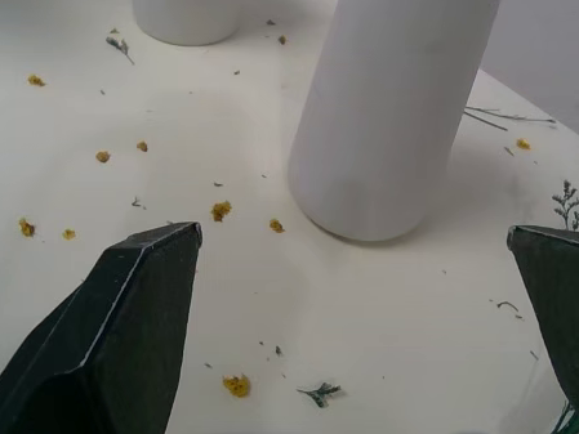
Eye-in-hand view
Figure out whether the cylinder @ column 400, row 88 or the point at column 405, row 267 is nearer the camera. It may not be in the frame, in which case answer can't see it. the cylinder @ column 400, row 88
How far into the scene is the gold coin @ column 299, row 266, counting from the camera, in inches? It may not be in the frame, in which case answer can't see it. can't see it
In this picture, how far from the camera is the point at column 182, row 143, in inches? 11.3 in
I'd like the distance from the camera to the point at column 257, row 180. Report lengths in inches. 10.9 in
